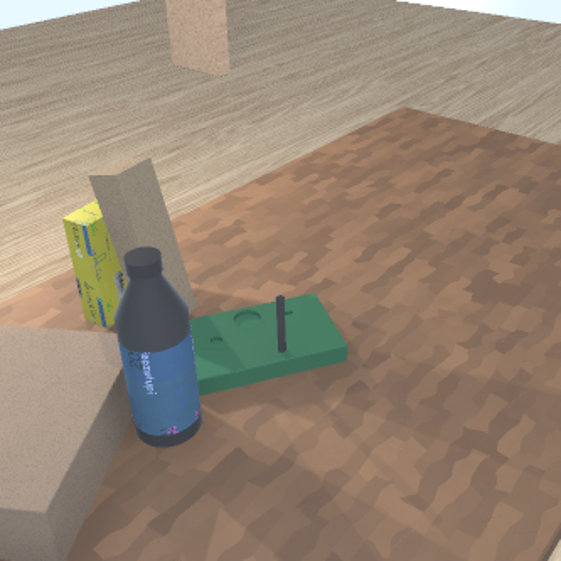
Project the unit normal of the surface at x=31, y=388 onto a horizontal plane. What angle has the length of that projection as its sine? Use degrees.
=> 0
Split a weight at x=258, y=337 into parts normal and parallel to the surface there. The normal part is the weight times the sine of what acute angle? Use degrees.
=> 90
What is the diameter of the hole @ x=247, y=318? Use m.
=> 0.030
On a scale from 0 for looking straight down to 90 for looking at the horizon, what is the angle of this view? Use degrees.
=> 56
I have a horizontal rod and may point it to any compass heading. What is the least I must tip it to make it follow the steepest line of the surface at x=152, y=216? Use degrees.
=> 77
